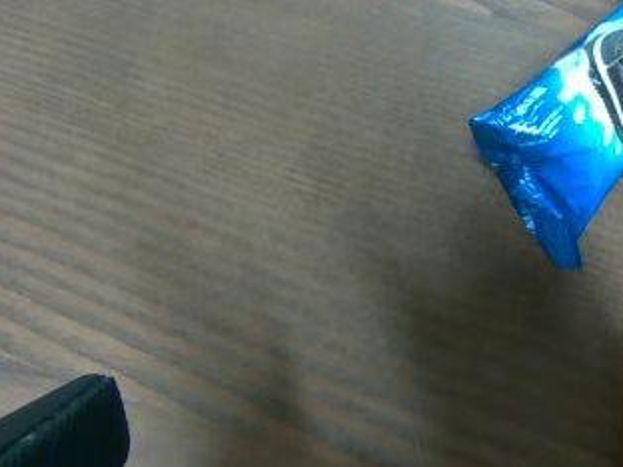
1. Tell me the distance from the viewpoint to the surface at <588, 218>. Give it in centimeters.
18.7 cm
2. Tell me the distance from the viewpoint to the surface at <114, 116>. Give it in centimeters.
23.5 cm
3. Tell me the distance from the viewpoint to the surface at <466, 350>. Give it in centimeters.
18.9 cm
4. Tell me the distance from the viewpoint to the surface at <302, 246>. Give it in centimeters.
20.8 cm
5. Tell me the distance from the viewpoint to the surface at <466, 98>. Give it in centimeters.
23.3 cm
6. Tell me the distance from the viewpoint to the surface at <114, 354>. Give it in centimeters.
19.5 cm
